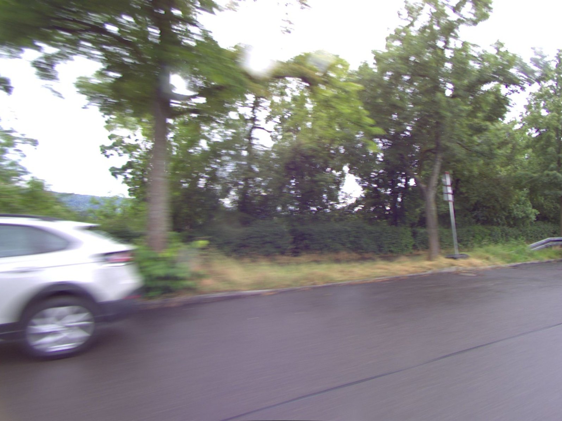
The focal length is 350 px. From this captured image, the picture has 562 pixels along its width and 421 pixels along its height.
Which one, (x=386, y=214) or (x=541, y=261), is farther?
(x=386, y=214)

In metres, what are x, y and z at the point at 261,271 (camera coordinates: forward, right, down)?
(7.52, -0.41, 1.28)

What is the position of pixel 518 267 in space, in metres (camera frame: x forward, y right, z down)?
(10.78, 7.45, 1.72)

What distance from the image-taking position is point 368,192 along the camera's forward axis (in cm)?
1712

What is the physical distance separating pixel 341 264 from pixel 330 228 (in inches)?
147

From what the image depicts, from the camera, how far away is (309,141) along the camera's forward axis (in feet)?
36.0

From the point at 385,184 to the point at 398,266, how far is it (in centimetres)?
763

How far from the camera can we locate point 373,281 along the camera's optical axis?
8.45 metres

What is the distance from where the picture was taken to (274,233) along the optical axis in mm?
12303

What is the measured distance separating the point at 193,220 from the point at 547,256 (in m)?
13.4

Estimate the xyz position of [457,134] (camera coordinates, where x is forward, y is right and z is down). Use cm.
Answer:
(1206, 617, -257)

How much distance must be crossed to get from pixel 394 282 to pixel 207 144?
7408mm

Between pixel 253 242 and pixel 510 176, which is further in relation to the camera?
pixel 510 176

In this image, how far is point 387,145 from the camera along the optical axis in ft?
34.9

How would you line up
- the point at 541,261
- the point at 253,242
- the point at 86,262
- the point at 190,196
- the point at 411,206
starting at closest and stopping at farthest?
the point at 86,262
the point at 190,196
the point at 253,242
the point at 541,261
the point at 411,206

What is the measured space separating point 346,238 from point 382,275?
16.9 feet

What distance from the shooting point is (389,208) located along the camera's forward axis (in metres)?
17.1

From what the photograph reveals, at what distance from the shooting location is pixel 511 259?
1211cm

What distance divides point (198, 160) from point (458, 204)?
44.0 ft

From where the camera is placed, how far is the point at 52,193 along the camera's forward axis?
12.8 meters

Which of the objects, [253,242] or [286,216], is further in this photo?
[286,216]

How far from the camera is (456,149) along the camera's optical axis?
1111 centimetres

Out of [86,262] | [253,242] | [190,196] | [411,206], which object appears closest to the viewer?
[86,262]
